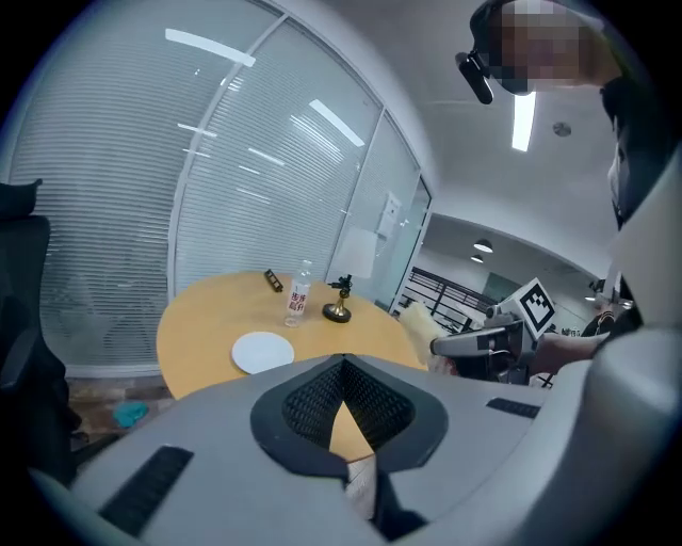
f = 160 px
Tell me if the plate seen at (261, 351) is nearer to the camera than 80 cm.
yes
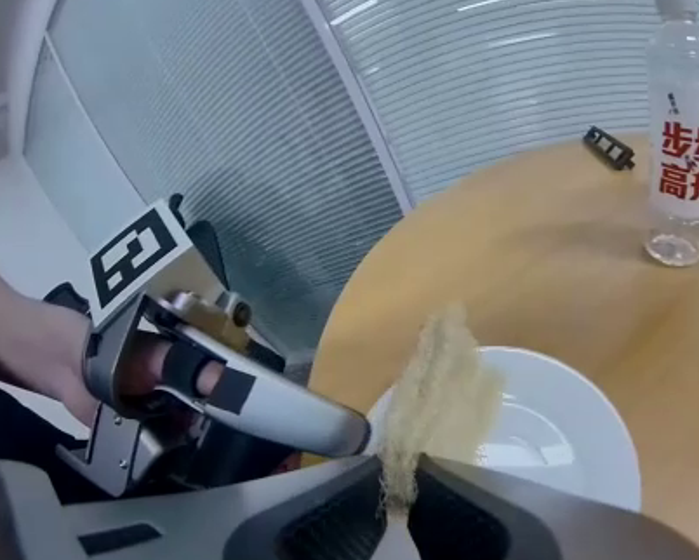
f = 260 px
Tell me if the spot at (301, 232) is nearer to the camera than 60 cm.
no
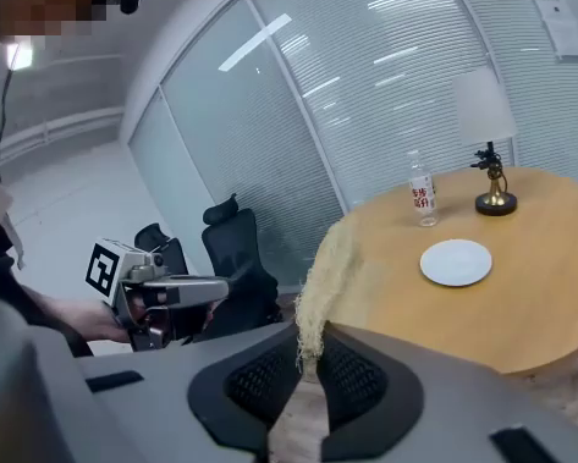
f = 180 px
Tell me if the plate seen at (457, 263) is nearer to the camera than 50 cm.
yes
